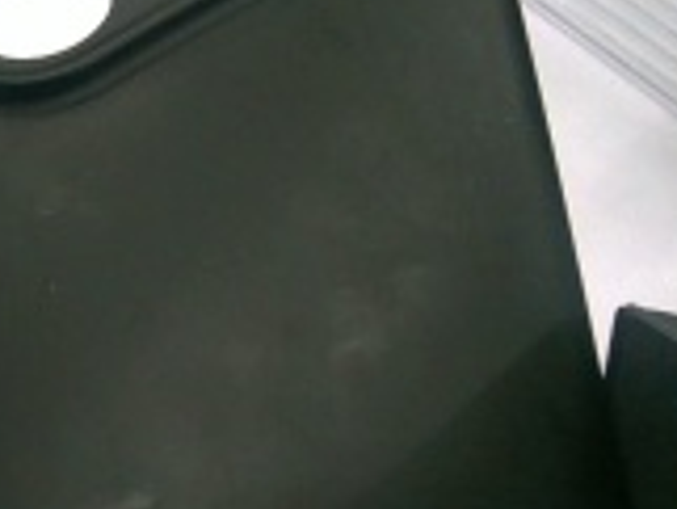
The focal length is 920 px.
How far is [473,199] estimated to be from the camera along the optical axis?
0.108 m

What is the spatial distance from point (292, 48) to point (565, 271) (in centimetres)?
4.5

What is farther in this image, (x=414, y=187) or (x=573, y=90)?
(x=573, y=90)

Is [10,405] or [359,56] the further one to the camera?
[359,56]

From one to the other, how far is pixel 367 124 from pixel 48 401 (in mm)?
50

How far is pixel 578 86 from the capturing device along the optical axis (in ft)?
0.959

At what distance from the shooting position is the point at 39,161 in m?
0.111

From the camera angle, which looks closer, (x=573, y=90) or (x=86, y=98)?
(x=86, y=98)

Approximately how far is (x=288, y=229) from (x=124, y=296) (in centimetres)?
2.0

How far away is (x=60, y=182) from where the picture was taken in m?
0.108

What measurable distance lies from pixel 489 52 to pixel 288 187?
0.033 metres

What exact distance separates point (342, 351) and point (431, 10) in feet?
0.171

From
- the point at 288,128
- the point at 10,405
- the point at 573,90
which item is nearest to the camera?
the point at 10,405

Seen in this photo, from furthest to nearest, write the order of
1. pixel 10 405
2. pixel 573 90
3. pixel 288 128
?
pixel 573 90
pixel 288 128
pixel 10 405

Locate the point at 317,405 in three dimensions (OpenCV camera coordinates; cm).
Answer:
(-0.2, 1.6, 9.4)

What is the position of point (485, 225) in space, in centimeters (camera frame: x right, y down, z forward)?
(1.5, -0.3, 10.6)

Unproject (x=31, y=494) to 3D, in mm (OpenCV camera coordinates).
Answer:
(-31, 24, 87)

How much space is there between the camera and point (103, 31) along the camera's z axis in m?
0.124

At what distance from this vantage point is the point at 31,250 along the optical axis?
0.102m

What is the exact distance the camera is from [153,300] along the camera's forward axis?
98 mm

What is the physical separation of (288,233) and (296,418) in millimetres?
22

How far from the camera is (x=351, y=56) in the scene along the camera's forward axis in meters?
0.121

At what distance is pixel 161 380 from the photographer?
0.094m
